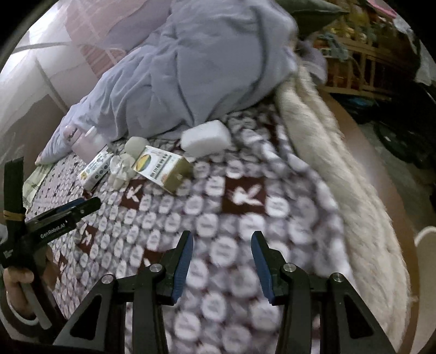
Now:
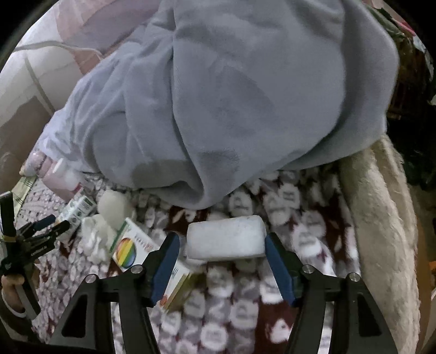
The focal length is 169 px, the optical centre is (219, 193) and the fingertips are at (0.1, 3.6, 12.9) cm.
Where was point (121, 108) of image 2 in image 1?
[147, 83]
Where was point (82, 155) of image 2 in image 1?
[115, 117]
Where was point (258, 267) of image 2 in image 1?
[224, 155]
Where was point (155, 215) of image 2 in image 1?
[165, 146]
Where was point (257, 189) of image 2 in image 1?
[225, 119]
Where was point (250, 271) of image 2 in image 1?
[220, 161]
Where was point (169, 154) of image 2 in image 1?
[175, 104]
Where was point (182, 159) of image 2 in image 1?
[183, 106]
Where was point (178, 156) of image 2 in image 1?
[180, 104]
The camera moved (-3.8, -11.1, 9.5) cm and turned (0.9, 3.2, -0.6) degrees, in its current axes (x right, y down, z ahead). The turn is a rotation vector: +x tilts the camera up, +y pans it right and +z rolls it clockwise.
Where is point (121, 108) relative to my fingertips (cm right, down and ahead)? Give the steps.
Same point in image 1: (147, 83)
Lens distortion: too large to triangulate
Depth by eye ~ 13.9 cm
Right of the camera ~ -10.3 cm
Down from the camera ~ -9.0 cm
Offset = (right, down, depth) - fingertips = (-10.3, -9.0, 13.9) - (0.1, 3.6, 12.9) = (-10.4, -12.6, 1.0) cm
Is that point where the fingertips would close? no
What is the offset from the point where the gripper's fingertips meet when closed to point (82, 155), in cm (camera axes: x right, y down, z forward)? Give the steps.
Same point in image 1: (115, 117)
Lens distortion: too large to triangulate
Depth by eye ~ 18.3 cm
Right of the camera ~ -20.1 cm
Down from the camera ~ -5.6 cm
Offset = (right, down, depth) - fingertips = (-20.1, -5.6, 18.3) - (0.1, 3.6, 12.9) = (-20.2, -9.2, 5.4) cm
Is that point where the fingertips would close? no
